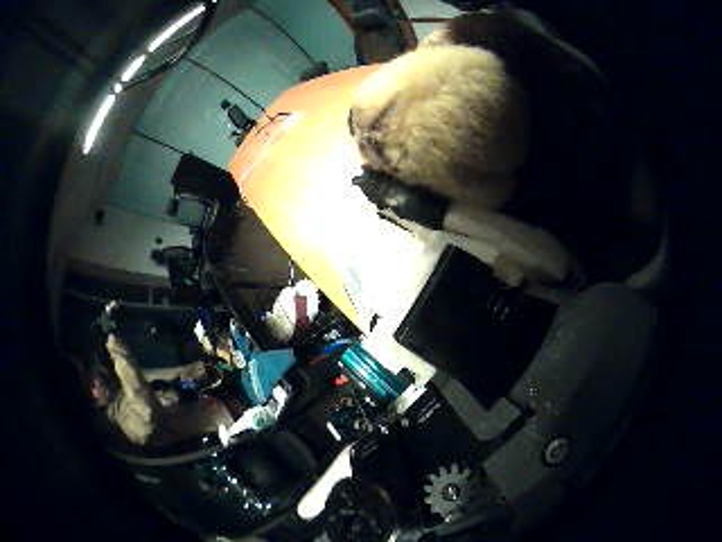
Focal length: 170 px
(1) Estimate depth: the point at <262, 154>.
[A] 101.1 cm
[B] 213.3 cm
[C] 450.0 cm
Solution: A
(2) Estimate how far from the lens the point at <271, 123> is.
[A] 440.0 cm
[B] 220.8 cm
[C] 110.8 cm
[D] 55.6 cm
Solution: C
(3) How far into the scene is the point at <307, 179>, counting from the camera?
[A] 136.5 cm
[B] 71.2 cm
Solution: B
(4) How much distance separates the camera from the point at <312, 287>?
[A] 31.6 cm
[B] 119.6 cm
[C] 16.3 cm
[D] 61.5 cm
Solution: B
